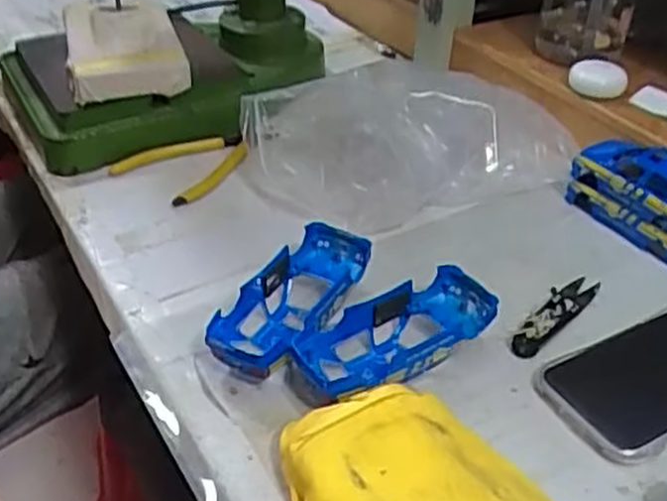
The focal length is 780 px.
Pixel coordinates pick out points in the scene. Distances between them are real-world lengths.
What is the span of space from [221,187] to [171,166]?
6.3 cm

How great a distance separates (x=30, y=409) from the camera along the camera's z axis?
792 mm

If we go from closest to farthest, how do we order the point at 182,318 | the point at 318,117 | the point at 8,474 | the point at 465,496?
the point at 465,496
the point at 182,318
the point at 318,117
the point at 8,474

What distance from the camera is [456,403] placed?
0.477 metres

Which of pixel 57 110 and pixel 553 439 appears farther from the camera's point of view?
pixel 57 110

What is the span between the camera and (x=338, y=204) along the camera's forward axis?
633 millimetres

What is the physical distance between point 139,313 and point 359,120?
0.252 metres

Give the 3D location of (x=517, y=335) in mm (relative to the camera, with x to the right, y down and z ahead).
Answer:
(122, 56, 512)

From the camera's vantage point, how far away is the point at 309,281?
0.545 metres

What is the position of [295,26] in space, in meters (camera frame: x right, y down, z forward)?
(-0.039, -0.232, 0.802)

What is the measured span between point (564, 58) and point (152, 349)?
1.669ft

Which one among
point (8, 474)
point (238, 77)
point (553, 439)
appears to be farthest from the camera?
point (8, 474)

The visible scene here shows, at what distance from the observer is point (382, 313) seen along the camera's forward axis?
503 millimetres

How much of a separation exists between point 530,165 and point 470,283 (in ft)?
0.672

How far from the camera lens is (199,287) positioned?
0.550 meters

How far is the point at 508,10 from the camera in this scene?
2.933ft

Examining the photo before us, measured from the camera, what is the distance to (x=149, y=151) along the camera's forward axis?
0.693m

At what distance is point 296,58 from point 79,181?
10.16 inches

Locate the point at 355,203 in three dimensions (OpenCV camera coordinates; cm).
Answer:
(1.7, -3.7, 62.1)

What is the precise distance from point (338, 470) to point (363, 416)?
39 mm

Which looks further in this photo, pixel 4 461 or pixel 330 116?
pixel 4 461

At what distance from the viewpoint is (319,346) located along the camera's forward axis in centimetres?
47.8
